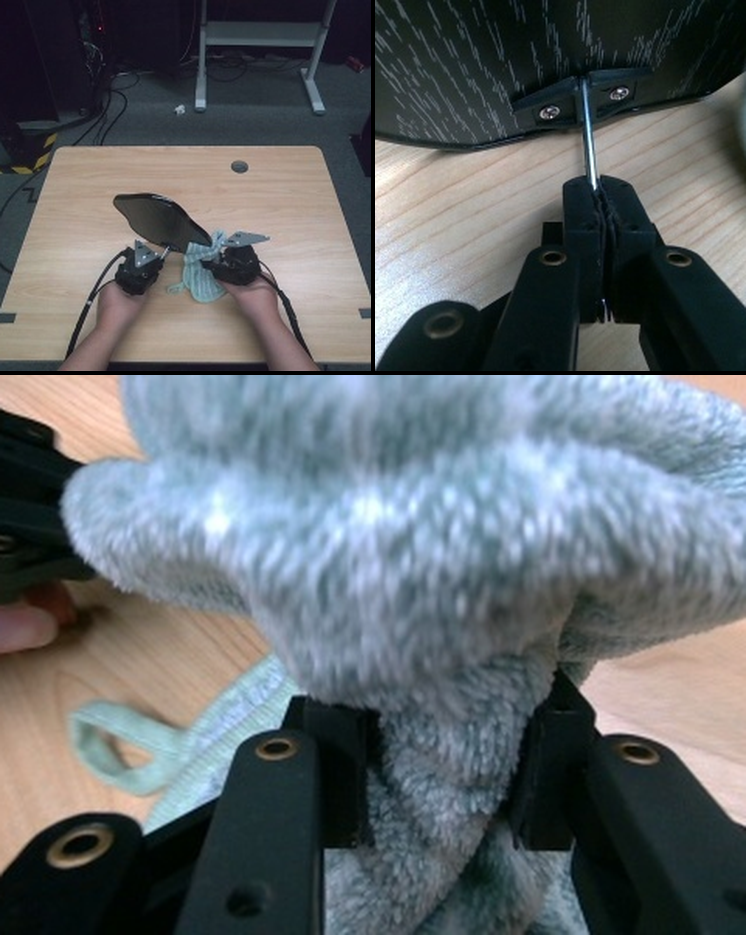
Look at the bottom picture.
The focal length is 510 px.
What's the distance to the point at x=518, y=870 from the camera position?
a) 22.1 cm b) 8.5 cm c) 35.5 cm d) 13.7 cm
b
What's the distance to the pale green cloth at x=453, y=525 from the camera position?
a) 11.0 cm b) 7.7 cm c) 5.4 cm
c
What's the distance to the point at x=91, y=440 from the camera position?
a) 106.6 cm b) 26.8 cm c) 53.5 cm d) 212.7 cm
b
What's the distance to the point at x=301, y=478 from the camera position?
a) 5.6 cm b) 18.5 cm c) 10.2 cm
a
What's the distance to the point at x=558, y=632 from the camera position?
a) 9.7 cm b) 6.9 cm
b
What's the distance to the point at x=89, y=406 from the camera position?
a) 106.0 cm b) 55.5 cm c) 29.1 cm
c
